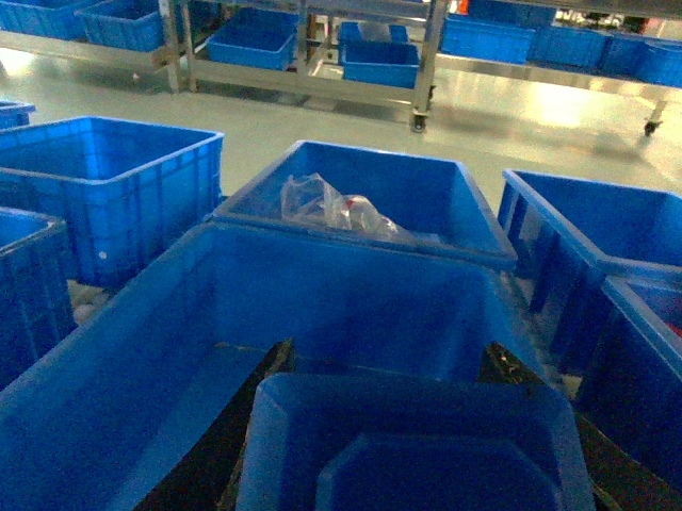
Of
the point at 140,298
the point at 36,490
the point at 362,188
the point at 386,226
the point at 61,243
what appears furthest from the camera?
the point at 362,188

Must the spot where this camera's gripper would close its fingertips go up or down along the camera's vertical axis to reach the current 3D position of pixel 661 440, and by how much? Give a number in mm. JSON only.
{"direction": "down", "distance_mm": 120}

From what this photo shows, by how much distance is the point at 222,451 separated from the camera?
64 mm

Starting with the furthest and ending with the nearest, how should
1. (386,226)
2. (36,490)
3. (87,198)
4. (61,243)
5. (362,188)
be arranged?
1. (362,188)
2. (386,226)
3. (87,198)
4. (61,243)
5. (36,490)

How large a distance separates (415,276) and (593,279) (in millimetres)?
208

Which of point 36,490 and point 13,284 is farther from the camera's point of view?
point 13,284

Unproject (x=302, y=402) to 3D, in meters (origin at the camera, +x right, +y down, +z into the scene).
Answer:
(-0.008, 0.022, 0.069)

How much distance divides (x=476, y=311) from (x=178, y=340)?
0.300 metres

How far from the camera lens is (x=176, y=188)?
0.747 metres

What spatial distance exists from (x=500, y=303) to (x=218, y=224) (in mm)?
303

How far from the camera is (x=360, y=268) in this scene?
0.471 metres

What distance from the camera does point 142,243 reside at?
2.151 feet

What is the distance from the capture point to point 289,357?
8.4cm

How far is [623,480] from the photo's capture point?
61 millimetres

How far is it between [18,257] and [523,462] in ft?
1.505

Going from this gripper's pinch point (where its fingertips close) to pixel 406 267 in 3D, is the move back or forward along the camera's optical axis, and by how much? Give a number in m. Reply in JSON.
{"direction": "forward", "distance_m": 0.363}

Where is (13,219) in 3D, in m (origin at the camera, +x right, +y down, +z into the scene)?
(-0.346, -0.048, 0.440)

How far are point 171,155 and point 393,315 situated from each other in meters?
0.478

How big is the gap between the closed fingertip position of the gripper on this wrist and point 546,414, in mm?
39

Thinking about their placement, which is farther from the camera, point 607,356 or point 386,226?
point 386,226

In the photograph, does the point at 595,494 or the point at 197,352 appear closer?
the point at 595,494

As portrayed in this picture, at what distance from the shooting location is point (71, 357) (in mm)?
272

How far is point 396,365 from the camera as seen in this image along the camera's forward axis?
51.1 cm

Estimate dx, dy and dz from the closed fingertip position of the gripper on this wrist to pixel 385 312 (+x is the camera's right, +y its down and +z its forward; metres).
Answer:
(0.030, 0.029, 0.385)

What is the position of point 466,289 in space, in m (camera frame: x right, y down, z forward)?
(0.122, 0.024, 0.457)

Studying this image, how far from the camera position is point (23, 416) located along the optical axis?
23.8 centimetres

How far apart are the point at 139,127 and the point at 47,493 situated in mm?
820
